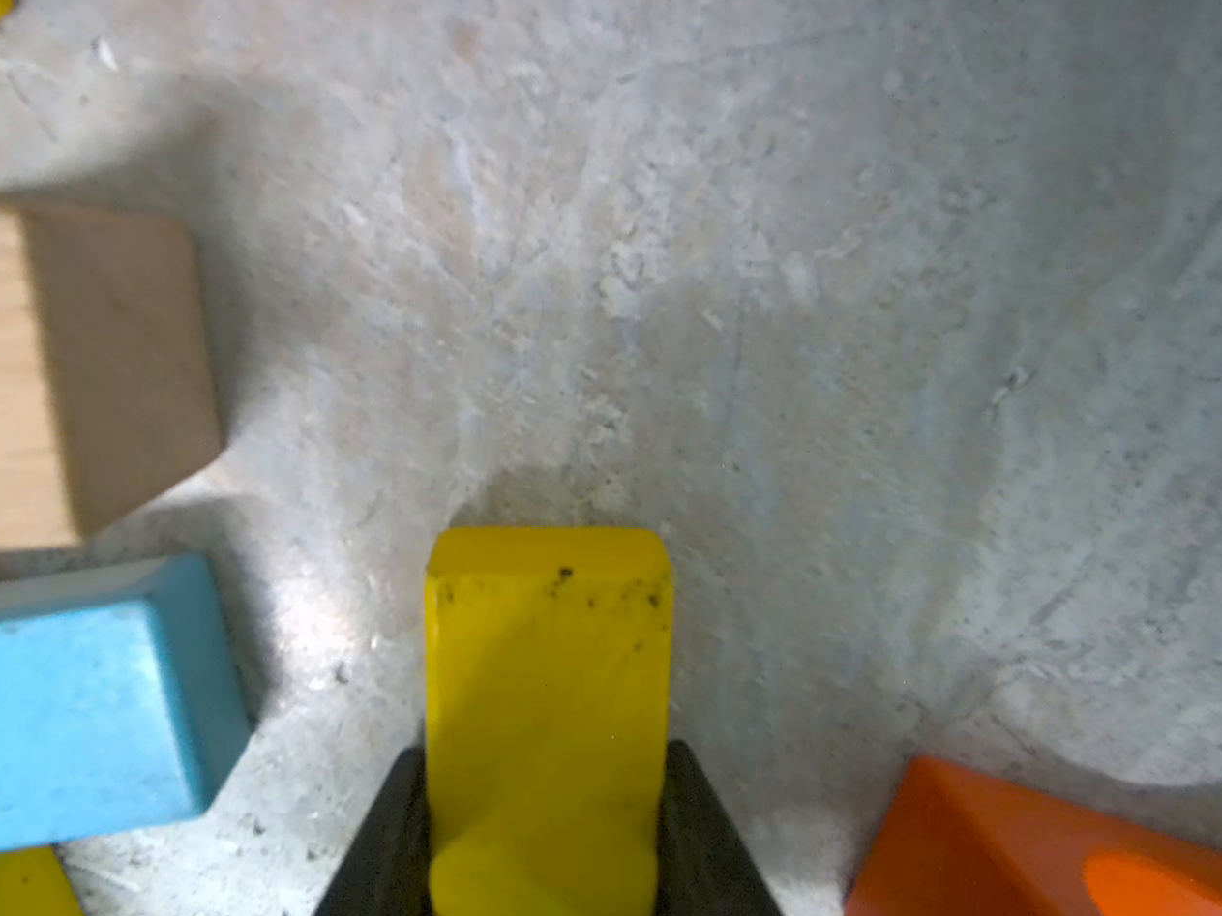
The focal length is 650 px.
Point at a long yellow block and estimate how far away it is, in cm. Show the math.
Position in the image: (545, 602)
Edges: (428, 761), (664, 761)
Apparent span = 664 - 428 = 236 px
Actual span ≈ 2.8 cm
Depth = focal length * actual span / apparent span = 650 * 2.8 / 236 = 7.7 cm
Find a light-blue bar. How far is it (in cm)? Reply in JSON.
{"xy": [28, 711], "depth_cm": 7.8}
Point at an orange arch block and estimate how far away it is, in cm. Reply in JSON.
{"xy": [1015, 892], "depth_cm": 7.7}
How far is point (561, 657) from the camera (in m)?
0.076
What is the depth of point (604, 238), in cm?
8.3
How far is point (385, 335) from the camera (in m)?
0.085
